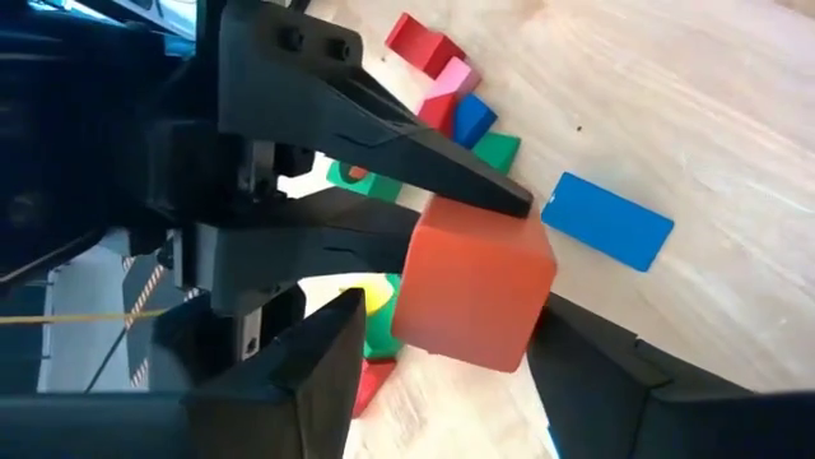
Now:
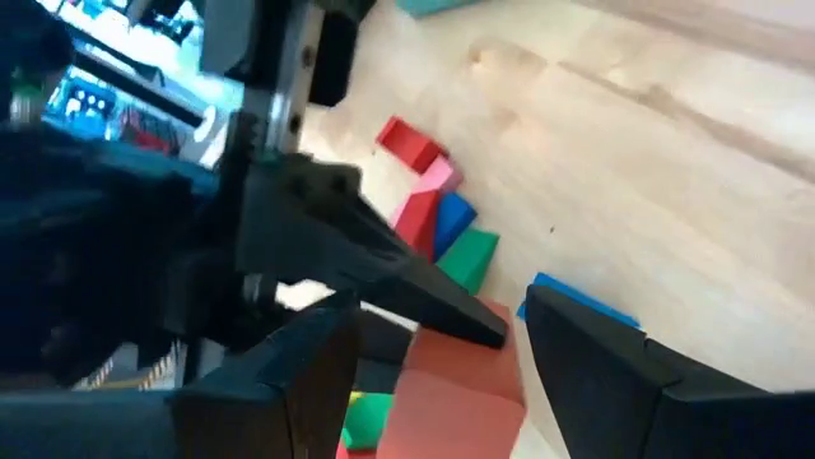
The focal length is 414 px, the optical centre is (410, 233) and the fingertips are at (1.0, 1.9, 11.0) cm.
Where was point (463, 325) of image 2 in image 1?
[480, 189]
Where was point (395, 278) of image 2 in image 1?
[402, 137]
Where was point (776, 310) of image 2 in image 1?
out of view
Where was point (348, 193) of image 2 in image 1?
[349, 62]
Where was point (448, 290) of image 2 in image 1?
[464, 155]
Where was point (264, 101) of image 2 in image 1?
out of view
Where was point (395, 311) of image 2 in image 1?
[404, 181]
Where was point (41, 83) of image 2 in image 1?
out of view
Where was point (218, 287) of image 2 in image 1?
[207, 163]
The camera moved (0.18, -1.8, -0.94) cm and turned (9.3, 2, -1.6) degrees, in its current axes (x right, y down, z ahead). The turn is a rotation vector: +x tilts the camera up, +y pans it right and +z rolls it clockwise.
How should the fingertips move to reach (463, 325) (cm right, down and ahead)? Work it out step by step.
Match in image 1: (480, 189)
Lens distortion: small
Corrected for the turn = (480, 189) rotated by (-9.3, -2, 1.6) degrees = (465, 258)
Disparity in y = 258 - 325 = -67 px
Pixels from centre = 258 - 233 = 25 px
Depth = (focal length * move down - pixels from centre * move ahead) / disparity = (414 * (-1.8) - 25 * (-0.94)) / (-67) = (-745.2 - (-23.5)) / (-67) = -721.7 / (-67) = 10.8 cm
Right of the camera = (x - centre x) * depth / focal length = (463 - 410) * 10.8 / 414 = 1.4 cm
Down from the camera = (y - centre y) * depth / focal length = (325 - 233) * 10.8 / 414 = 2.4 cm
From the fingertips = (right, down, depth) - fingertips = (1.4, 2.4, 10.8) - (1.0, 1.9, 11.0) = (0.4, 0.5, -0.2) cm
If I closed now, would that point be between the fingertips? yes
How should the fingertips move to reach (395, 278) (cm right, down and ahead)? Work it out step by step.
Match in image 1: (402, 137)
Lens distortion: small
Corrected for the turn = (402, 137) rotated by (-9.3, -2, 1.6) degrees = (390, 205)
Disparity in y = 205 - 278 = -73 px
Pixels from centre = 205 - 233 = -28 px
Depth = (focal length * move down - pixels from centre * move ahead) / disparity = (414 * (-1.8) - (-28) * (-0.94)) / (-73) = (-745.2 - 26.32) / (-73) = -771.52 / (-73) = 10.6 cm
Right of the camera = (x - centre x) * depth / focal length = (395 - 410) * 10.6 / 414 = -0.4 cm
Down from the camera = (y - centre y) * depth / focal length = (278 - 233) * 10.6 / 414 = 1.2 cm
From the fingertips = (right, down, depth) - fingertips = (-0.4, 1.2, 10.6) - (1.0, 1.9, 11.0) = (-1.4, -0.7, -0.4) cm
If I closed now, would that point be between the fingertips? yes
